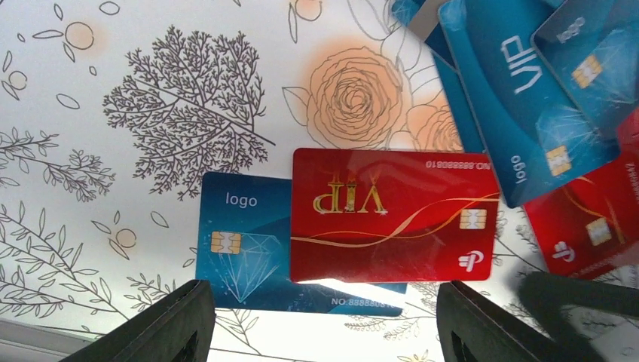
**Question:** If the arm adds an item to the left end of the row formed by the red card @ (393, 215) and the blue VIP card @ (245, 207), which one does it go next to, the blue VIP card @ (245, 207) or the red card @ (393, 215)?
**Answer:** the blue VIP card

**Question:** In image pixel coordinates, with x growing rightward, does the red card @ (393, 215) have a larger x value than the blue VIP card @ (245, 207)?
**Answer:** yes

